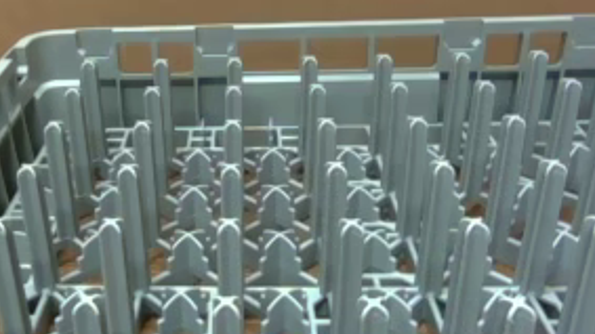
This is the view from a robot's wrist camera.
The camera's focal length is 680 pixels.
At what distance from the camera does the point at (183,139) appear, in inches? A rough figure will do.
21 in
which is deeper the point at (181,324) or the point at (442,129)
The point at (442,129)
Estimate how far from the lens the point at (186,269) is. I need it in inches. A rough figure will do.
15 in
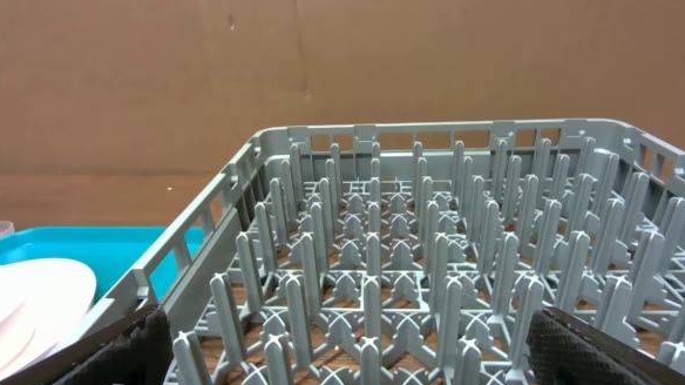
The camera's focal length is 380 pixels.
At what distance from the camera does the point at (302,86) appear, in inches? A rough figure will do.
23 in
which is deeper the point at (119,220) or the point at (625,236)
The point at (119,220)
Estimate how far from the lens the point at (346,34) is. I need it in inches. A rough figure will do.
21 in
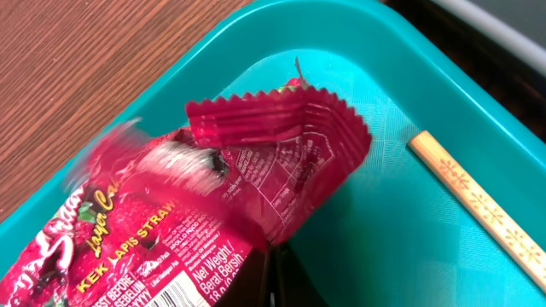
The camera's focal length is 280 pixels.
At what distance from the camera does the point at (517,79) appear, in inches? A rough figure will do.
4 in
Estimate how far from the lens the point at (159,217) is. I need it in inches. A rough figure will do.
3 in
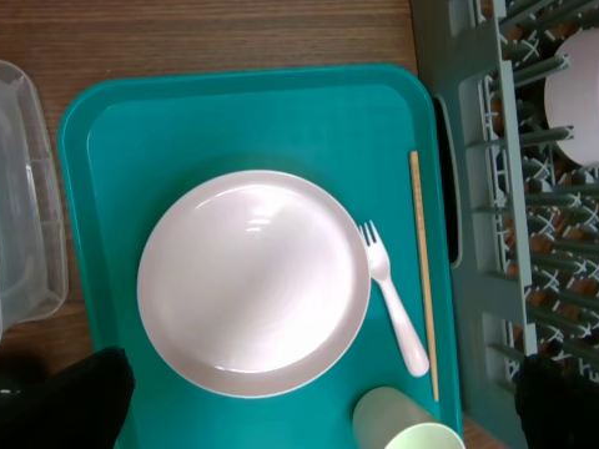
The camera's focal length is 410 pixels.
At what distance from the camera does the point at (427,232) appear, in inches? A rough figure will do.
15 in
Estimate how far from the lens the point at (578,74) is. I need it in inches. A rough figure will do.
12 in
